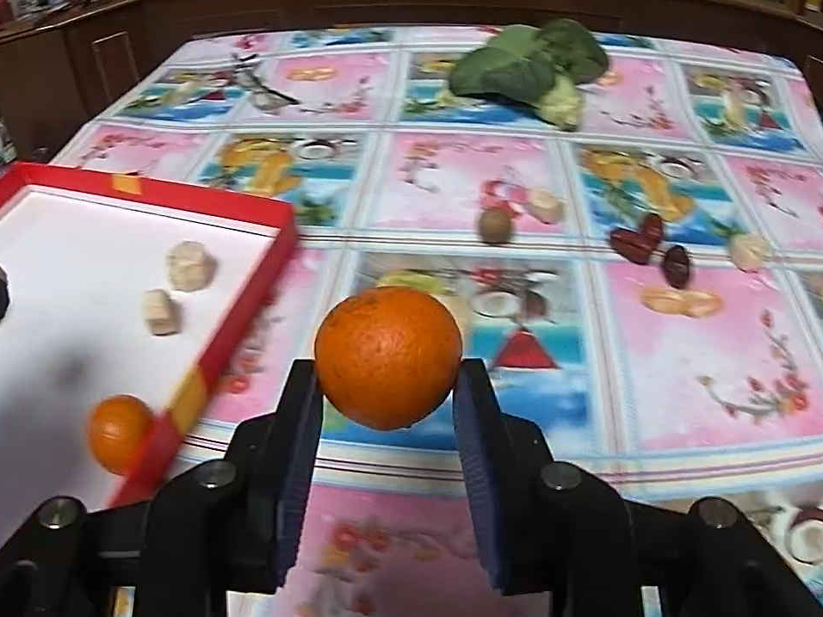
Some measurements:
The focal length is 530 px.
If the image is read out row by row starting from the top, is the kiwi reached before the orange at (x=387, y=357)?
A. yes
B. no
A
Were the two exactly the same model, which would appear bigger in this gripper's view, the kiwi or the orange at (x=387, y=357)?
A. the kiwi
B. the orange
B
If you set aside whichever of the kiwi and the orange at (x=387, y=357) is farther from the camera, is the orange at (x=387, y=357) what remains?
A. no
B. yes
B
